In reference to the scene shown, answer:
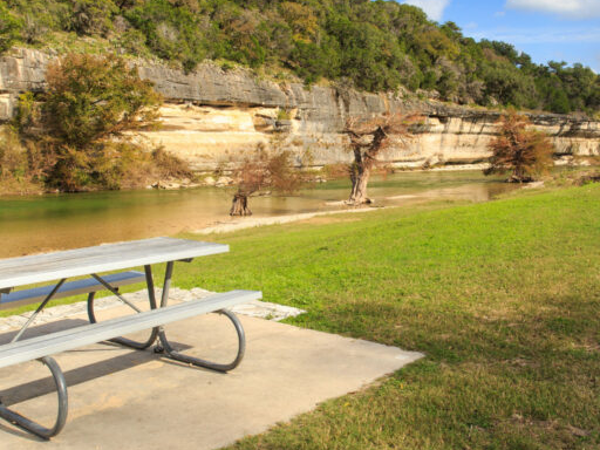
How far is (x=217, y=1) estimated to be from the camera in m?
71.0

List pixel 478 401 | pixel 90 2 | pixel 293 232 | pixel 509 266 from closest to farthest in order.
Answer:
pixel 478 401
pixel 509 266
pixel 293 232
pixel 90 2

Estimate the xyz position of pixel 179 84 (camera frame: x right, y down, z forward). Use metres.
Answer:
(-10.49, -12.38, 49.03)

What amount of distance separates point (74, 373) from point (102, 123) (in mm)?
40774

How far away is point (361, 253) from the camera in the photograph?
10.8 metres

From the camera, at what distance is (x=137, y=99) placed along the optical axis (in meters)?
43.1

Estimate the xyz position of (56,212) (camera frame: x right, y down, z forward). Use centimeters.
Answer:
(-1229, -64, 2885)

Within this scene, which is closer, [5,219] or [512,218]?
[512,218]

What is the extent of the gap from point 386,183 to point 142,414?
149ft

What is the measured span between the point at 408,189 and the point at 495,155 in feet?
23.8

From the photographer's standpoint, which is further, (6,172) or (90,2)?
(90,2)

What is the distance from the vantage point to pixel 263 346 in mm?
5449

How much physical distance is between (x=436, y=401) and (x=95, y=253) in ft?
11.5

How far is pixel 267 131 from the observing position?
5614 cm

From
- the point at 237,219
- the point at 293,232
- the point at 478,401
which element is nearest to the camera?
the point at 478,401

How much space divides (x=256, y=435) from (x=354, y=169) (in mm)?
27498

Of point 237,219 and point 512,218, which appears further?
point 237,219

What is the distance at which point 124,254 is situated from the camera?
5185 millimetres

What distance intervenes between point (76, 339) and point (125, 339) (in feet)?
6.31

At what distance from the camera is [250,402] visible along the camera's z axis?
13.4ft

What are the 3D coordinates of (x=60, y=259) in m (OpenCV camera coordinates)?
(-2.16, 0.31, 5.14)

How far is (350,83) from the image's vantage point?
6844 cm

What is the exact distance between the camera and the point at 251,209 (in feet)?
101
